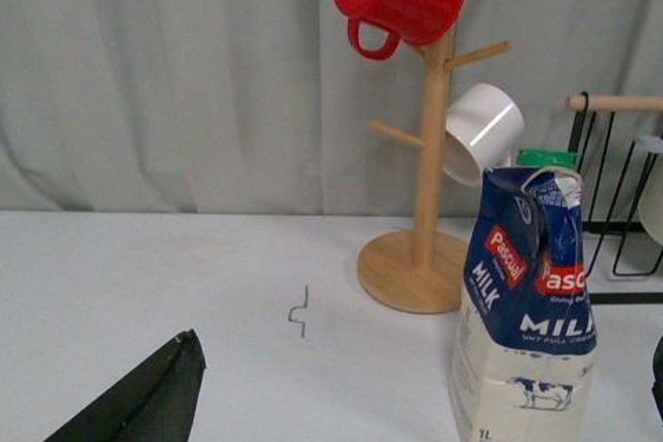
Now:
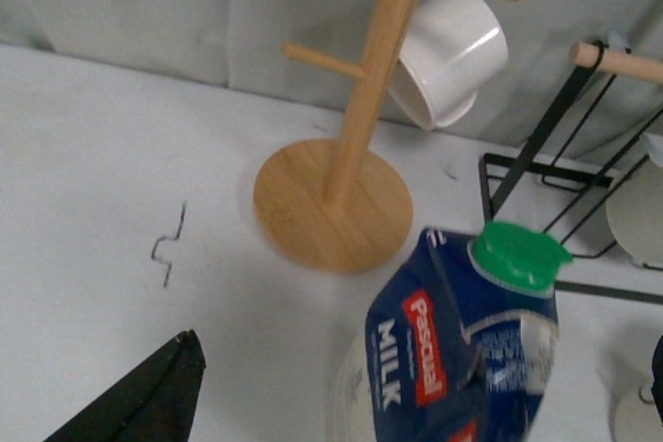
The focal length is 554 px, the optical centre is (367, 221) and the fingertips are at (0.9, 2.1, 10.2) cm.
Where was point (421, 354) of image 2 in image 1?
[506, 263]
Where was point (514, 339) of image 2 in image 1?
[553, 184]
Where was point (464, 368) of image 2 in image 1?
[533, 239]
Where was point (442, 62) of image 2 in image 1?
[480, 129]
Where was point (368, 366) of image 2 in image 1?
[471, 298]
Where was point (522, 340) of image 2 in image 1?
[558, 184]
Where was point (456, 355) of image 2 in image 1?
[525, 234]
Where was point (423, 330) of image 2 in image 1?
[503, 251]
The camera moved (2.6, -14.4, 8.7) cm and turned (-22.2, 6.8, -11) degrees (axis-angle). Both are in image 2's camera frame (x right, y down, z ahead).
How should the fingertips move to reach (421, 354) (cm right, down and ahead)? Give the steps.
Match in image 1: (506, 263)
Lens distortion: small
With the camera's turn undone = (506, 263) rotated by (22.2, -6.8, 11) degrees = (452, 66)
Disparity in y = 66 - 354 = -288 px
Pixels from centre = 66 - 221 = -155 px
Depth = (focal length · move down - pixels from centre · move ahead) / disparity = (554 · (-14.4) - (-155) · 8.7) / (-288) = (-7977.6 - (-1348.5)) / (-288) = -6629.1 / (-288) = 23.0 cm
Right of the camera = (x - centre x) · depth / focal length = (421 - 367) · 23.0 / 554 = 2.2 cm
Down from the camera = (y - centre y) · depth / focal length = (354 - 221) · 23.0 / 554 = 5.5 cm
Offset = (right, down, depth) - fingertips = (2.2, 5.5, 23.0) - (0.9, 2.1, 10.2) = (1.3, 3.4, 12.8) cm
Between the fingers? no
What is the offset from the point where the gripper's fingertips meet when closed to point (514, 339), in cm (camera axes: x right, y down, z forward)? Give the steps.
Match in image 1: (553, 184)
Lens distortion: small
With the camera's turn undone = (553, 184) rotated by (22.2, -6.8, 11) degrees = (521, -8)
Disparity in y = -8 - 339 = -347 px
Pixels from centre = -8 - 221 = -229 px
Depth = (focal length · move down - pixels from centre · move ahead) / disparity = (554 · (-14.4) - (-229) · 8.7) / (-347) = (-7977.6 - (-1992.3)) / (-347) = -5985.3 / (-347) = 17.2 cm
Right of the camera = (x - centre x) · depth / focal length = (514 - 367) · 17.2 / 554 = 4.6 cm
Down from the camera = (y - centre y) · depth / focal length = (339 - 221) · 17.2 / 554 = 3.7 cm
Offset = (right, down, depth) - fingertips = (4.6, 3.7, 17.2) - (0.9, 2.1, 10.2) = (3.7, 1.6, 7.0) cm
Between the fingers? no
